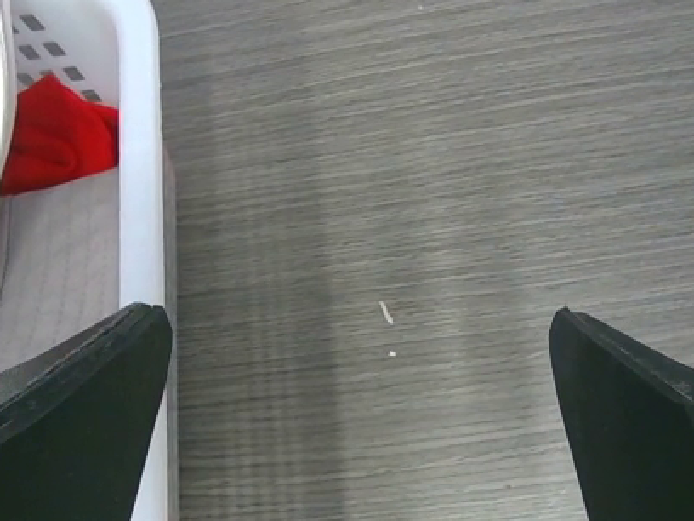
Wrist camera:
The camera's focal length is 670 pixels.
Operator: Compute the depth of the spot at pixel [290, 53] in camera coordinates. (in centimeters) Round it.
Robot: 32
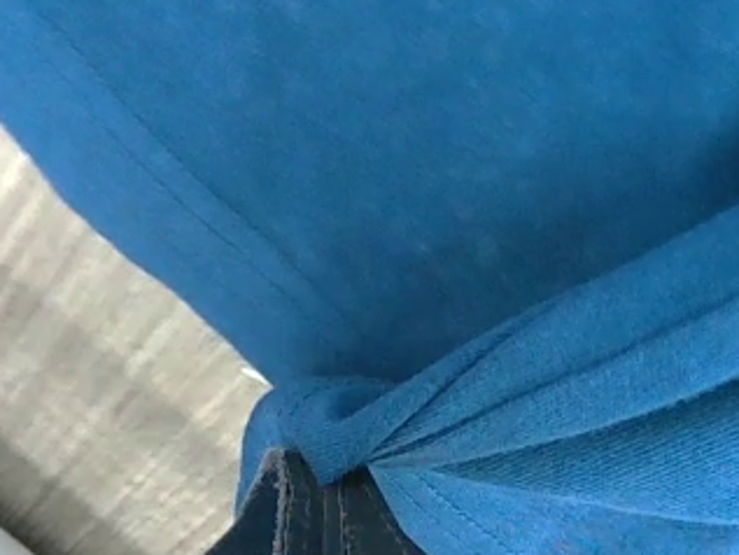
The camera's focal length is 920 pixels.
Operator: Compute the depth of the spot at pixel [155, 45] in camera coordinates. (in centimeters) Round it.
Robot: 16
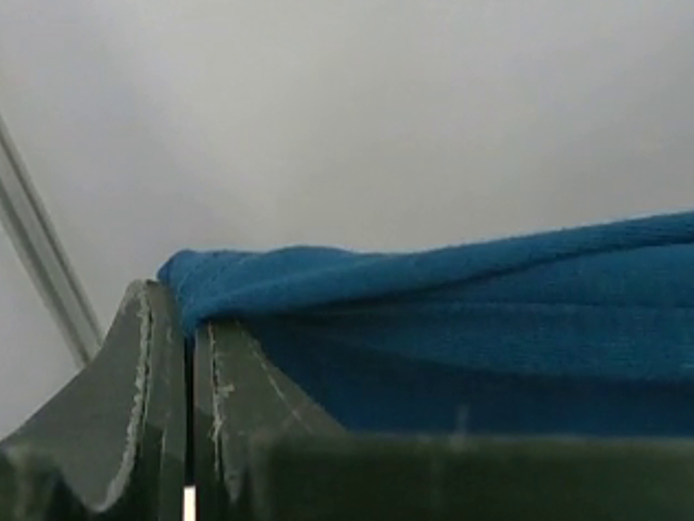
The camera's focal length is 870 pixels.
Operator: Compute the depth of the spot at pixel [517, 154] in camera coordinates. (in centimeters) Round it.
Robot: 68
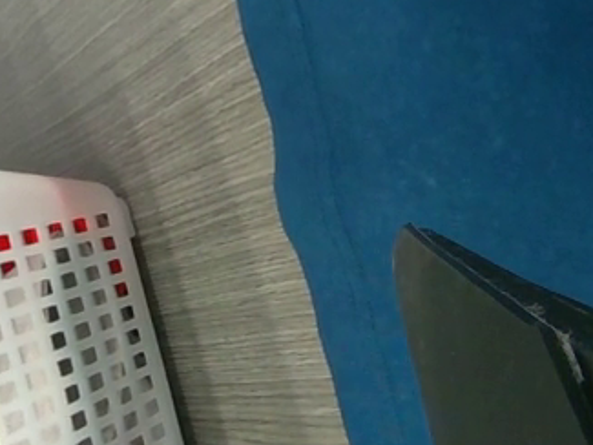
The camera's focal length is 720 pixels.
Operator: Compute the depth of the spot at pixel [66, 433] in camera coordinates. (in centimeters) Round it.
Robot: 27
